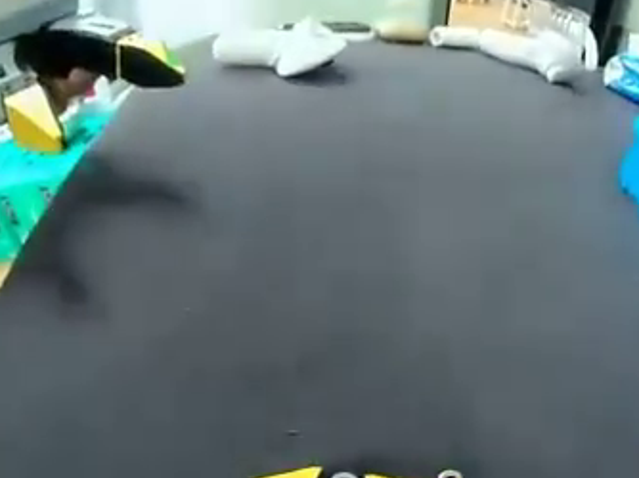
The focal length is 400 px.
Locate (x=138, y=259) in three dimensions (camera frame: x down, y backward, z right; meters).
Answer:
(0.008, -0.189, -0.091)

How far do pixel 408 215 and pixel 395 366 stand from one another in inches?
3.53

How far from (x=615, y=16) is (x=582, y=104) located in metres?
0.369

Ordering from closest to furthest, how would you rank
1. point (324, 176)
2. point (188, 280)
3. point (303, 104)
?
point (188, 280)
point (324, 176)
point (303, 104)

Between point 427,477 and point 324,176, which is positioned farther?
point 324,176

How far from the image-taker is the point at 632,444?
10.9cm

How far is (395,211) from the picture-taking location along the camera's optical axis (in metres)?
0.210

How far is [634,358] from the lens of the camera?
0.138 meters

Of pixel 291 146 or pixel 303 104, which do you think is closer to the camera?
pixel 291 146

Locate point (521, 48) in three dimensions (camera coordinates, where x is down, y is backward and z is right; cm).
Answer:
(-23.8, -40.9, 23.7)

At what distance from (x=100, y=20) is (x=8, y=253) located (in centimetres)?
148.0

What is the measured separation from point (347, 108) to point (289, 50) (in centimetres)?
9.4

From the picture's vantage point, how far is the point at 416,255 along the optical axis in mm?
186

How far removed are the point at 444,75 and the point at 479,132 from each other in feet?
0.412

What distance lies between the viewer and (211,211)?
0.214 meters

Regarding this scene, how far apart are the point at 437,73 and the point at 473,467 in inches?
14.34

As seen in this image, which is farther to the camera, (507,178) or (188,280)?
(507,178)

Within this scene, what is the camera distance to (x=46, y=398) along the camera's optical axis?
0.132 meters

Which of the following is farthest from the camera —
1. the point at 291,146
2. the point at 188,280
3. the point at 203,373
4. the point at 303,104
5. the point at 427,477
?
the point at 303,104

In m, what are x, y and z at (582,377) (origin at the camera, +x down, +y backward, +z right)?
(0.055, -0.134, 0.108)

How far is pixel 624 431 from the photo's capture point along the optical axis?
0.114 m

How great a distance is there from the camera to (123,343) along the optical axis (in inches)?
6.04

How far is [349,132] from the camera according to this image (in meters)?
0.275
